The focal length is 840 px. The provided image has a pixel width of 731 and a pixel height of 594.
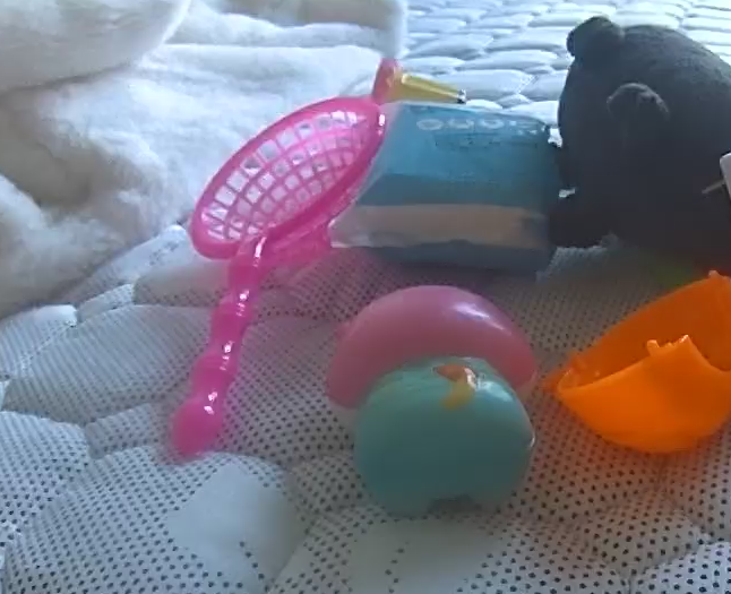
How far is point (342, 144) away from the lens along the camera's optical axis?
295mm

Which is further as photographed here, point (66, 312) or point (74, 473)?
point (66, 312)

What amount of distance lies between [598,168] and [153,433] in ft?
0.501

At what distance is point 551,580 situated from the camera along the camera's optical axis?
157 millimetres

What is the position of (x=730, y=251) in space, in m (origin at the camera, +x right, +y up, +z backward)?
(0.107, 0.016, -0.236)

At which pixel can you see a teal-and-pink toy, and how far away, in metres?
(440, 412), 0.174 metres

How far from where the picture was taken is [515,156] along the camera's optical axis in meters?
0.267

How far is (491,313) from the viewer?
7.88 inches

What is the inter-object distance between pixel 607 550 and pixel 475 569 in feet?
0.090

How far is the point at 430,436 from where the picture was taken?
0.174 m

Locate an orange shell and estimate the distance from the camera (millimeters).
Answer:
(661, 384), 170 millimeters

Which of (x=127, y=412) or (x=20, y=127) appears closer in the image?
(x=127, y=412)

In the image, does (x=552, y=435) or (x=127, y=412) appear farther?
(x=127, y=412)

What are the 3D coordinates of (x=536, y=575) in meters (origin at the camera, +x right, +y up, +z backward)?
(0.033, -0.055, -0.158)

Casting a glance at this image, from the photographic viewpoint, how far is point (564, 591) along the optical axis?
0.154 metres

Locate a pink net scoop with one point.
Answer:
[271,220]

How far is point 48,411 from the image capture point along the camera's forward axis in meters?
0.252

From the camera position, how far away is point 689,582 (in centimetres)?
14.8

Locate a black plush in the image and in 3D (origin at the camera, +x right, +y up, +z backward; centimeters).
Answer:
(667, 140), at (8.5, 4.7, -23.2)

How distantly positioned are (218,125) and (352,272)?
0.178 m

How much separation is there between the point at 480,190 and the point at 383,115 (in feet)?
0.198
